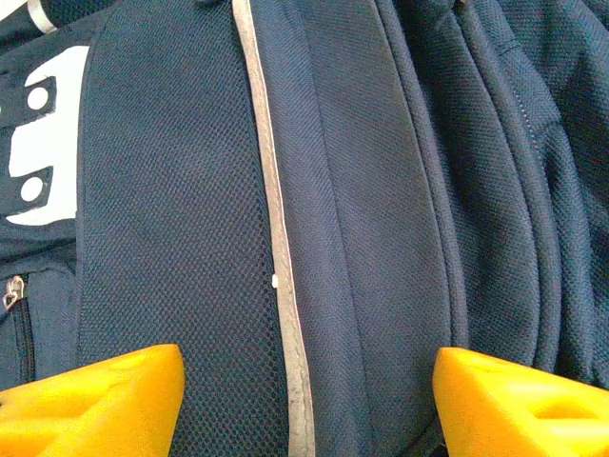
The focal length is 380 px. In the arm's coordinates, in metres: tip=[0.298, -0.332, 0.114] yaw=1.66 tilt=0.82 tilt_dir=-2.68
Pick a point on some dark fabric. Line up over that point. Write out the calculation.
Dark fabric: pixel (174, 237)
Going straight down, the gripper lands at: (317, 366)
Gap right in the image ≈ -0.056 m
Gap up in the image ≈ 0.043 m
Image right, in the arm's axes = (cos(yaw), sin(yaw)) = (cos(1.66), sin(1.66)) = (-0.089, 0.996)
Image up, in the arm's axes = (-sin(yaw), cos(yaw)) = (-0.996, -0.089)
Move = gap right × image right + gap up × image up = -0.056 × (-0.089, 0.996) + 0.043 × (-0.996, -0.089) = (-0.038, -0.060) m
New position = tip + move = (0.298, -0.332) + (-0.038, -0.060) = (0.260, -0.392) m
Distance to move = √((-0.038)² + (-0.060)²) = 0.071 m
Lined up already (within 0.02 m)? 0.071 ≥ 0.02, so no
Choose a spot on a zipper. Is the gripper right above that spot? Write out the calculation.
Zipper: pixel (15, 299)
Going straight down, the gripper lands at: (317, 366)
Gap right in the image ≈ -0.173 m
Gap up in the image ≈ 0.028 m
Image right, in the arm's axes = (cos(yaw), sin(yaw)) = (cos(1.66), sin(1.66)) = (-0.089, 0.996)
Image up, in the arm's axes = (-sin(yaw), cos(yaw)) = (-0.996, -0.089)
Move = gap right × image right + gap up × image up = -0.173 × (-0.089, 0.996) + 0.028 × (-0.996, -0.089) = (-0.012, -0.175) m
New position = tip + move = (0.298, -0.332) + (-0.012, -0.175) = (0.286, -0.507) m
Distance to move = √((-0.012)² + (-0.175)²) = 0.175 m
Lined up (within 0.02 m)? 0.175 ≥ 0.02, so no
